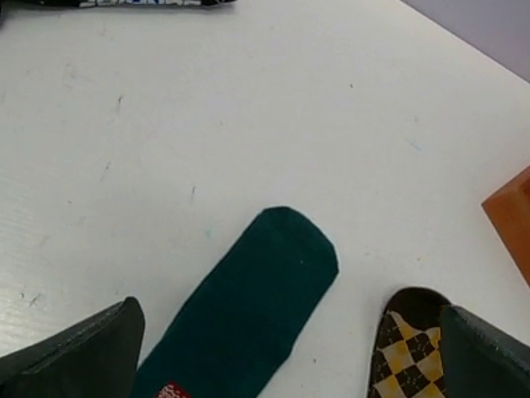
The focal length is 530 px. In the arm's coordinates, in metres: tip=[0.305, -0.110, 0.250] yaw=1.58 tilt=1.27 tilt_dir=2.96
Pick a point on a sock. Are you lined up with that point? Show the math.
Sock: pixel (233, 333)
Spot straight below the gripper: (116, 380)
Error right in the image ≈ 0.075 m
Error up in the image ≈ 0.037 m
Image right, in the arm's axes = (cos(yaw), sin(yaw)) = (cos(1.58), sin(1.58)) = (-0.009, 1.000)
Image up, in the arm's axes = (-sin(yaw), cos(yaw)) = (-1.000, -0.009)
Move = error right × image right + error up × image up = 0.075 × (-0.009, 1.000) + 0.037 × (-1.000, -0.009) = (-0.038, 0.075) m
Target = tip + move = (0.305, -0.110) + (-0.038, 0.075) = (0.267, -0.035) m
Distance to move = √((-0.038)² + 0.075²) = 0.084 m
Lined up (within 0.02 m)? 0.084 ≥ 0.02, so no
